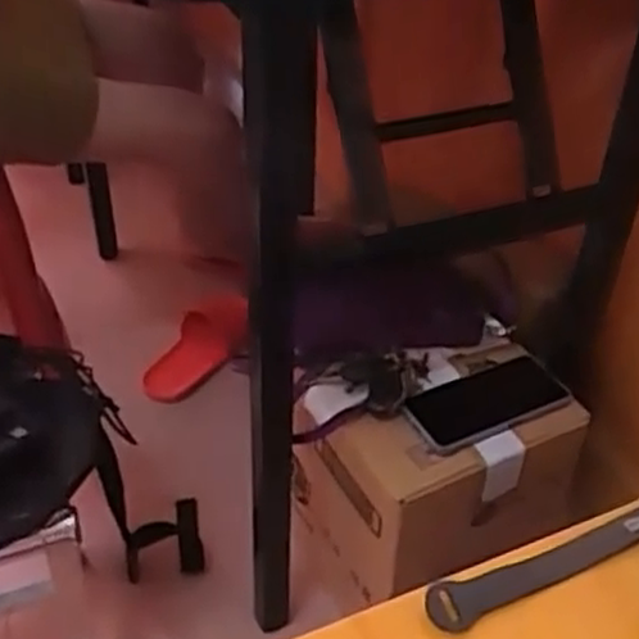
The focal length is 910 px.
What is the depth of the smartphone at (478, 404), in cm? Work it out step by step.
Edges: (417, 430), (551, 374)
True size parallel to the image plane ≈ 14.6 cm
Size in pixels = sqrt((551 - 417)^2 + (430 - 374)^2) = 145 px
Distance = focal length * true size / size in pixels = 910 * 14.6 / 145 = 91.6 cm
